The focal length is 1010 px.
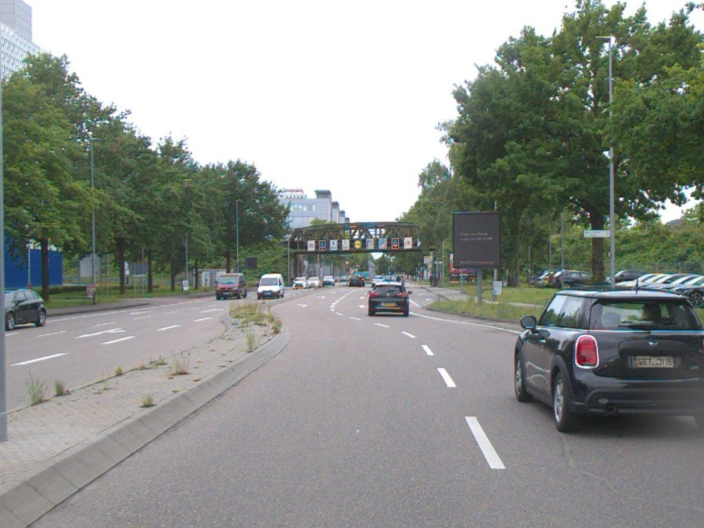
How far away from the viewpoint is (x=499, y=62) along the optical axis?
142 feet

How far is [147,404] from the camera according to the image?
1064cm

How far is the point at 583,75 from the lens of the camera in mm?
44835

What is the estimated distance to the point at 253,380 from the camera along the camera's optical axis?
1483 cm

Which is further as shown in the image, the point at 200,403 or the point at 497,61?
the point at 497,61

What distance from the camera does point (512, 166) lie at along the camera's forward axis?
140 ft

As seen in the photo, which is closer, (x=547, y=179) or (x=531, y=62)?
(x=547, y=179)

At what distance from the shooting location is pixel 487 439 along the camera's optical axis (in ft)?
31.1

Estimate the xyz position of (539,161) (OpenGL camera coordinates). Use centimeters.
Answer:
(973, 509, -5203)

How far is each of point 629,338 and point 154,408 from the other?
4746mm

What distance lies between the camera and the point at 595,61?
4624 centimetres

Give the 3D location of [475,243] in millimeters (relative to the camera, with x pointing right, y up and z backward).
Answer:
(6255, 957, -51083)

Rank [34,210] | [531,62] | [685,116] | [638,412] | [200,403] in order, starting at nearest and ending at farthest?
[638,412]
[200,403]
[685,116]
[531,62]
[34,210]

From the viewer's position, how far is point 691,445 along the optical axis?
914 centimetres

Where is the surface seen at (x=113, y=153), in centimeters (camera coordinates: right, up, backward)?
(-1623, 720, -7091)

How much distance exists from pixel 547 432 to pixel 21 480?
529cm

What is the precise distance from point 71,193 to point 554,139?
3224 centimetres

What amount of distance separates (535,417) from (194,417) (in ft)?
12.0

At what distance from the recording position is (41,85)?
68.7 meters

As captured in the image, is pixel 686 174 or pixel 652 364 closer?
pixel 652 364

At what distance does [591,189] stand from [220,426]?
114ft

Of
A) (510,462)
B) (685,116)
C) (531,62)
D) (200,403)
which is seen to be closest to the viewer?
(510,462)

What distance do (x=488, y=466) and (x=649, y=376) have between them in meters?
2.02
